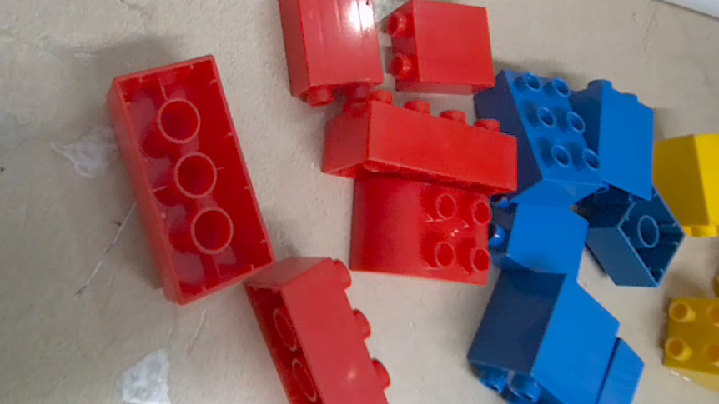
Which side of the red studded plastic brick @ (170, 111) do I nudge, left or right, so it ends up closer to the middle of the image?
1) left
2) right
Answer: 1)
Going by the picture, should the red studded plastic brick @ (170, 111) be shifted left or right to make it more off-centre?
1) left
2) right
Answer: 1)
